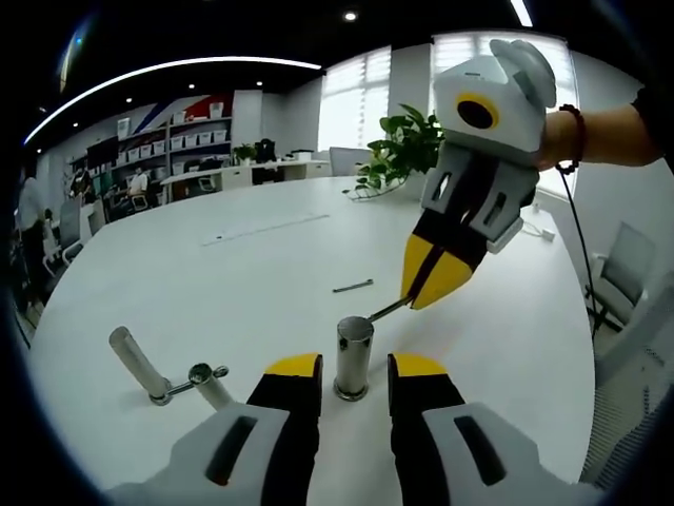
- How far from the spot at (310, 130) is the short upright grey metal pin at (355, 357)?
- They're about 511 centimetres apart.
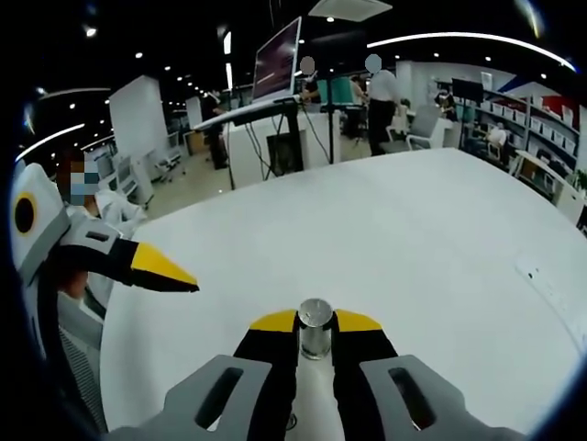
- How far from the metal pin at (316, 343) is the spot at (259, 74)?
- They're about 77 centimetres apart.
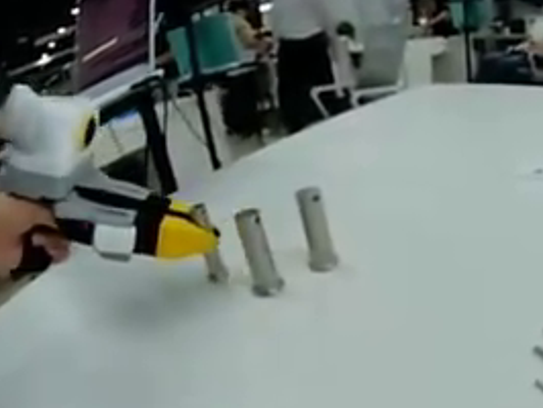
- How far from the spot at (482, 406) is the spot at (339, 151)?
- They're about 50 centimetres apart.
